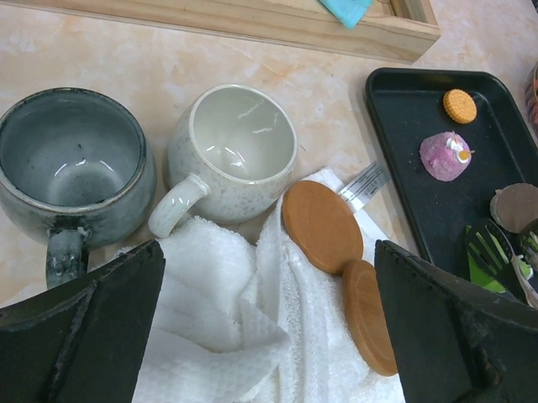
**Question:** Cropping away the half of the image with the grey mug seen at <70, 164>, which half would be kept, right or left?
[1] right
[2] left
**Answer:** [1] right

**Question:** If a flashlight at the grey mug seen at <70, 164> were aimed straight at the white mug seen at <229, 147>, which way across the photo would its beam point, right or left?
[1] left
[2] right
**Answer:** [2] right

